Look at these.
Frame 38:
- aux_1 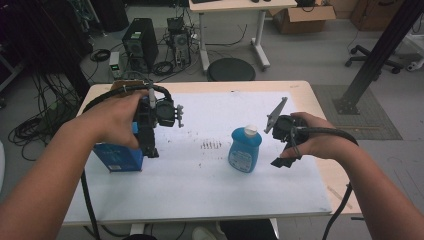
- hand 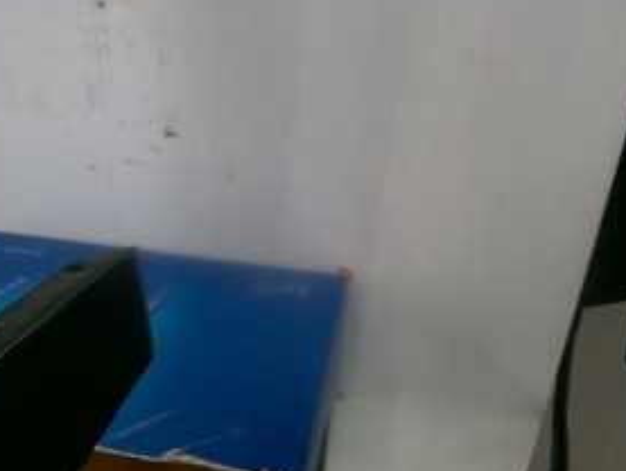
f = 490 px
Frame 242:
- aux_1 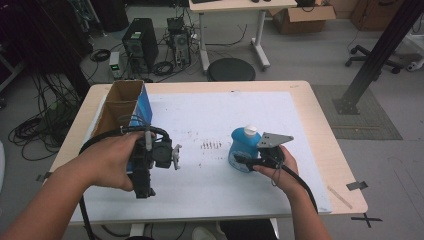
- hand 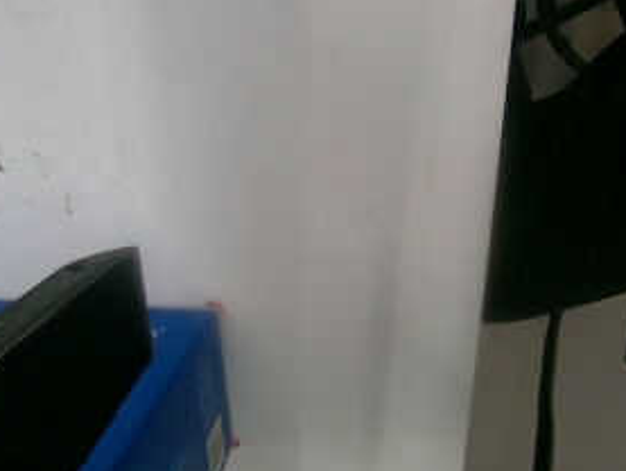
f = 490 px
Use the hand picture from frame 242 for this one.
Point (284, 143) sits 0.242 m from the camera.
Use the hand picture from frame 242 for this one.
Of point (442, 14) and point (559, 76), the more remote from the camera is point (559, 76).
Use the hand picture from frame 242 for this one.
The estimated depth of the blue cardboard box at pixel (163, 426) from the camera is 0.207 m.
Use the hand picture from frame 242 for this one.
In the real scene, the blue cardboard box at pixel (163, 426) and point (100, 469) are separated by 0.040 m, point to point.
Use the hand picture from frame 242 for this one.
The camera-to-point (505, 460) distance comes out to 1.041 m.
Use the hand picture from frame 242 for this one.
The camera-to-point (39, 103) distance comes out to 0.250 m.
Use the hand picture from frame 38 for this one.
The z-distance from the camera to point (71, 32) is 0.285 m.
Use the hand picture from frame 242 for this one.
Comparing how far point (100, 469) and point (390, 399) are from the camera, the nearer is point (100, 469).
